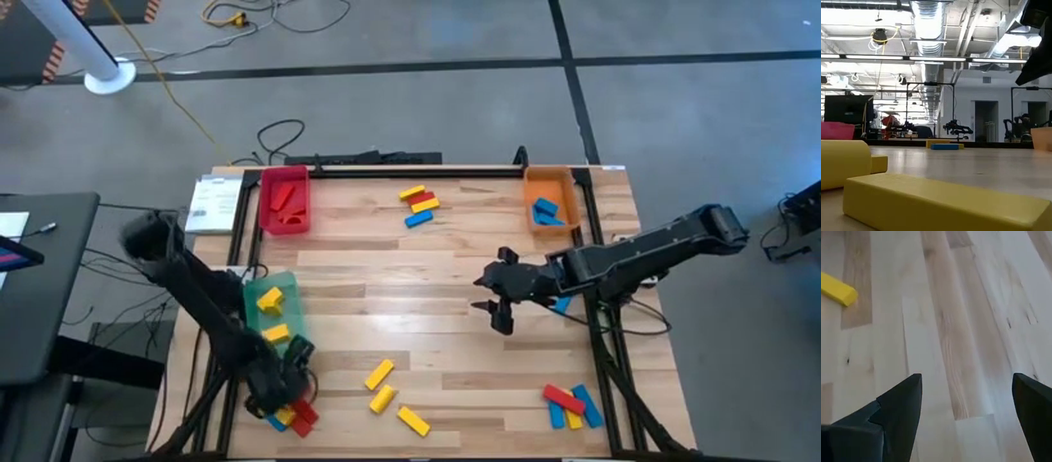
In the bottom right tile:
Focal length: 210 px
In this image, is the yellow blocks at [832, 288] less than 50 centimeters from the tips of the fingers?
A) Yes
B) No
A
